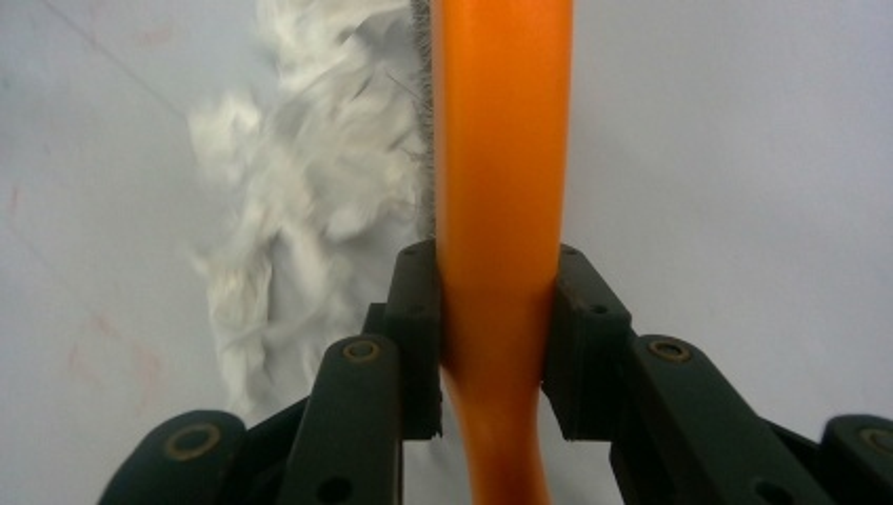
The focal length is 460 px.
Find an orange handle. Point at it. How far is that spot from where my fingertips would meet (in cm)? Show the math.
Where the fingertips would meet: pixel (482, 278), depth ~ 11.2 cm
Orange handle: pixel (500, 38), depth ~ 7.3 cm
Ahead = object depth - fingertip depth = 7.3 - 11.2 = -3.9 cm
Right of the fingertips ~ 0.0 cm
Down from the fingertips ~ -4.1 cm
Total distance = sqrt(ahead**2 + right**2 + down**2) = sqrt((-3.9)**2 + 0.0**2 + (-4.1)**2) = 5.7 cm
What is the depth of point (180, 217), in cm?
18.8
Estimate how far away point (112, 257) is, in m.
0.20
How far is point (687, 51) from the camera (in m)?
0.14
